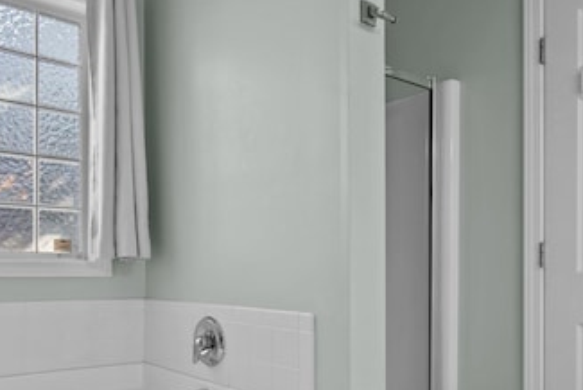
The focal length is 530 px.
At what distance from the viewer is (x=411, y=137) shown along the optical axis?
2.59m

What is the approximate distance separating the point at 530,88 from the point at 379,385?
53.9 inches

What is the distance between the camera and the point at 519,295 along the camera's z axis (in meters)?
2.21

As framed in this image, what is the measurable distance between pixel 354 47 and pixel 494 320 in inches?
52.8

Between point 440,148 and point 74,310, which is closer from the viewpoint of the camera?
point 74,310

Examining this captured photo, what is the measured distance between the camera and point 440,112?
2492mm

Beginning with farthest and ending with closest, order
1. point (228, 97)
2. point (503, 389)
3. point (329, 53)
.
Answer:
point (503, 389)
point (228, 97)
point (329, 53)

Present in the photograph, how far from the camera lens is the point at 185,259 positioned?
2004 millimetres

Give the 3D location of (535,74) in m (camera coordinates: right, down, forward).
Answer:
(0.91, -0.44, 2.27)

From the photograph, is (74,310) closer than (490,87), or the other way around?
(74,310)

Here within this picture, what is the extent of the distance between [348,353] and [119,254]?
1.02 m

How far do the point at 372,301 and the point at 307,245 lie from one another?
24 cm

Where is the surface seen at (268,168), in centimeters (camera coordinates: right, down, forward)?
(-8, -8, 169)

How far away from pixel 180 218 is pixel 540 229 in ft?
4.52

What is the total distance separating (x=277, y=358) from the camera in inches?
61.4

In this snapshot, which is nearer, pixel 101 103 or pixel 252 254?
pixel 252 254

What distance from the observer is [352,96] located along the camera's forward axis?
1.52m

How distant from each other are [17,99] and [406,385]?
6.93 feet

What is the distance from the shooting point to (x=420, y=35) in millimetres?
2698

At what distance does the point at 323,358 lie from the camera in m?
1.46

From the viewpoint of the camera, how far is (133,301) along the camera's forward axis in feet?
7.14

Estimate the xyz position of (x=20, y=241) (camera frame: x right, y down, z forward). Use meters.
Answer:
(-1.08, 0.18, 1.99)

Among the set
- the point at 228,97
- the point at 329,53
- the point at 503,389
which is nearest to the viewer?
the point at 329,53
